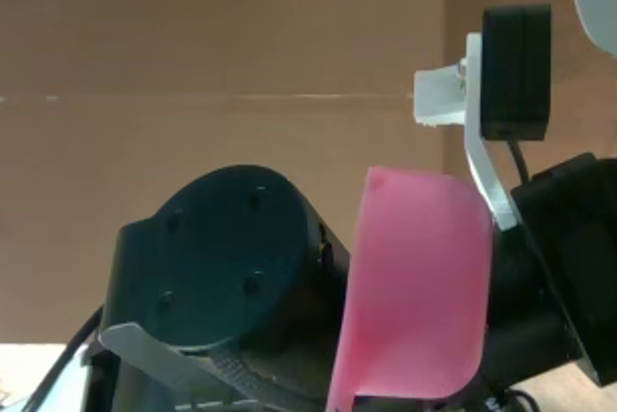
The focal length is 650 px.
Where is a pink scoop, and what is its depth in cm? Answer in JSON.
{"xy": [413, 334], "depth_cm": 13.3}
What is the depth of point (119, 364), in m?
0.275
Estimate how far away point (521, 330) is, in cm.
21.6
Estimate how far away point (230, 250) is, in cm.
18.0
